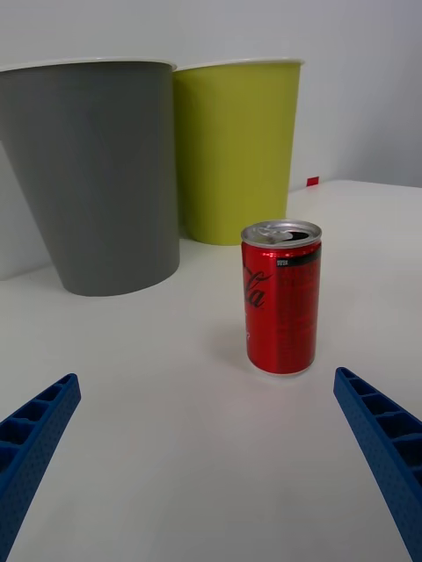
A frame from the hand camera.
Which side of the gray bin near 97,164 do I nudge, right or left, so it ends up farther from the middle of the image? Format: JSON
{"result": "right"}

After a horizontal flip of this frame, like a selfie preview, where would the gray bin near 97,164 appear: right or left? Format: JSON
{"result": "right"}

